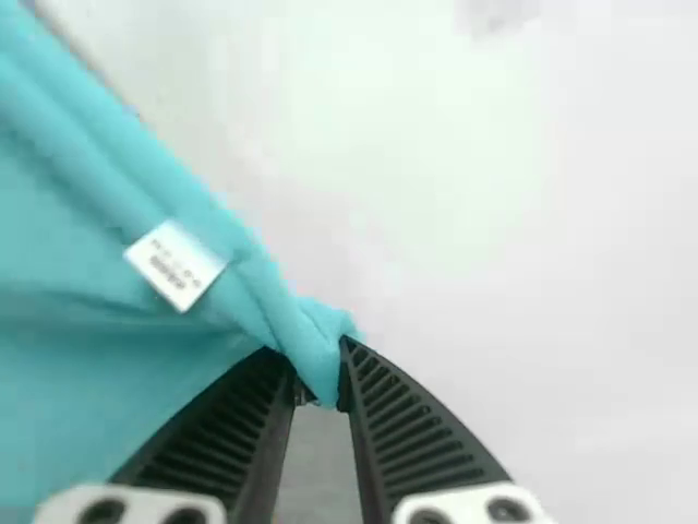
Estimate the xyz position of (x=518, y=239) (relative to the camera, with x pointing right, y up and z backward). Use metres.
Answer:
(0.095, 0.010, -0.272)

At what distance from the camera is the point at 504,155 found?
274 mm

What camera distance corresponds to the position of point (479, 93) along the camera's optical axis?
27.4 centimetres

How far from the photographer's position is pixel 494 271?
27.2 cm

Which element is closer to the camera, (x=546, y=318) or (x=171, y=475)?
(x=171, y=475)

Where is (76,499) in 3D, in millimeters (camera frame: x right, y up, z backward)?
(-38, -34, -70)

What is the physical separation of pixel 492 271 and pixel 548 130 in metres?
0.083

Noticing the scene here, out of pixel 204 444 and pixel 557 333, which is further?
pixel 557 333

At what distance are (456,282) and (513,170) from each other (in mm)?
69

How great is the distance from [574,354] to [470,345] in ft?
0.181

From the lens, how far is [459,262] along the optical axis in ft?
0.895

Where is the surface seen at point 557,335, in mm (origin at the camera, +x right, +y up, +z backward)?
(115, -42, -269)

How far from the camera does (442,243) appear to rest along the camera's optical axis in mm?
273

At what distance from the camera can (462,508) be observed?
0.072 metres

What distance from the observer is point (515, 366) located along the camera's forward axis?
27.0cm

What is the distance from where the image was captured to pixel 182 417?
0.095 meters

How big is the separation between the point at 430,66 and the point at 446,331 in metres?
0.146

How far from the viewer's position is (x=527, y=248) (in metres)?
0.272

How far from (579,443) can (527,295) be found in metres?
0.084

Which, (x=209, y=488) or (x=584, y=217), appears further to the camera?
(x=584, y=217)

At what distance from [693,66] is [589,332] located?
0.154 m
